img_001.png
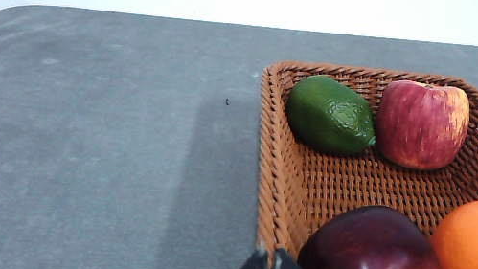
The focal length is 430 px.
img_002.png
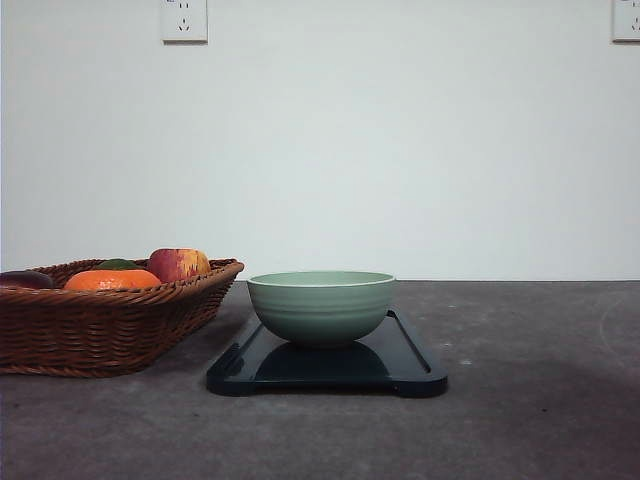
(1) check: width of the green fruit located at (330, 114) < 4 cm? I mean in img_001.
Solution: Nope
